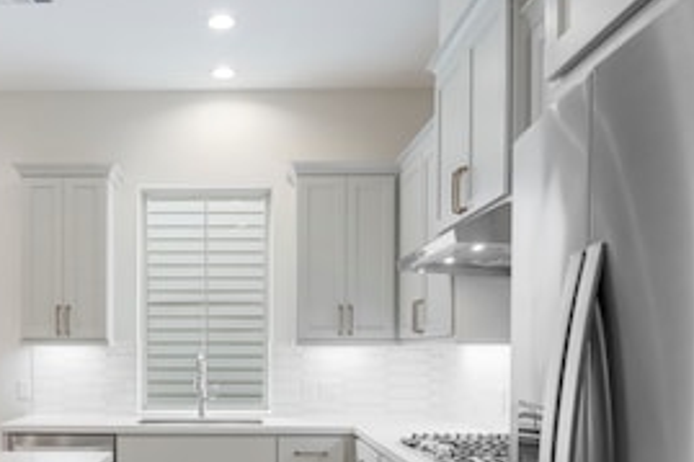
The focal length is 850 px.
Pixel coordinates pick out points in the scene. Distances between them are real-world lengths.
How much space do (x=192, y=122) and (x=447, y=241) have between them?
7.90 ft

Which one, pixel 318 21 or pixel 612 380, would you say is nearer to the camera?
pixel 612 380

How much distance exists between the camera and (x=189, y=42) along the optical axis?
443cm

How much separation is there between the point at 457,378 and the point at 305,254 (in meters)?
1.07

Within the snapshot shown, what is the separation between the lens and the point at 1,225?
493cm

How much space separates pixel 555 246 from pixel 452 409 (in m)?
3.44

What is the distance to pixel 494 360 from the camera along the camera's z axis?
4.21 m

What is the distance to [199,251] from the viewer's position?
201 inches

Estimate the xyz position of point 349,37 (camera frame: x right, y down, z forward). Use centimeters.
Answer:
(-1, -95, 449)

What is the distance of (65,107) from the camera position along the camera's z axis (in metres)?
5.09

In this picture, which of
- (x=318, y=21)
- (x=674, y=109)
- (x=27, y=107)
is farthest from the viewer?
(x=27, y=107)

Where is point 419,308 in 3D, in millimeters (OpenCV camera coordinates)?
(350, 405, 4408)

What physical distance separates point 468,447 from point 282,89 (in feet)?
9.12

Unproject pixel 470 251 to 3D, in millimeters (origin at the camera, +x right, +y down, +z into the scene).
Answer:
(453, 92, 3362)

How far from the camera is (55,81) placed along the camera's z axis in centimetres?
490

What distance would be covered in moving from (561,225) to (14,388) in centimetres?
422

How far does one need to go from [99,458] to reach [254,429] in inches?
66.5

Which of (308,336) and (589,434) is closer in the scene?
(589,434)

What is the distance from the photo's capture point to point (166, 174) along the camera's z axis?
508cm

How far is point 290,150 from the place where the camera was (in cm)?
521

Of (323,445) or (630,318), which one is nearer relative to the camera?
(630,318)

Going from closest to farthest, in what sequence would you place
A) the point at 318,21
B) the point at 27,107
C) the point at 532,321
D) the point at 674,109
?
the point at 674,109, the point at 532,321, the point at 318,21, the point at 27,107

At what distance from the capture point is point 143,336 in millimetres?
4980
